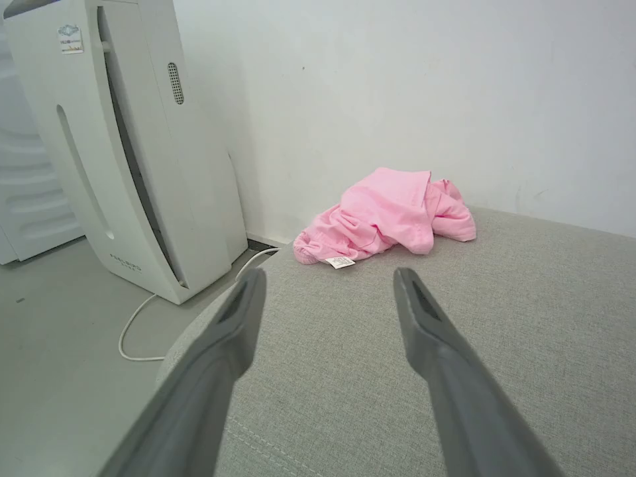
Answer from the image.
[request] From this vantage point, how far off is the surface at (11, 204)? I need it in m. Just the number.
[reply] 1.078
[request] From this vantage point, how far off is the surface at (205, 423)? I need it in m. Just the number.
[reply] 0.062
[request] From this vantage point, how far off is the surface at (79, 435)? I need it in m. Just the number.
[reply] 0.656
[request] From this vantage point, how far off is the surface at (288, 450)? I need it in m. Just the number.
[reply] 0.244
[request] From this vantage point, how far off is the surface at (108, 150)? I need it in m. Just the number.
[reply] 0.694
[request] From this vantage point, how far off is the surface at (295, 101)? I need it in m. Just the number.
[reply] 0.841
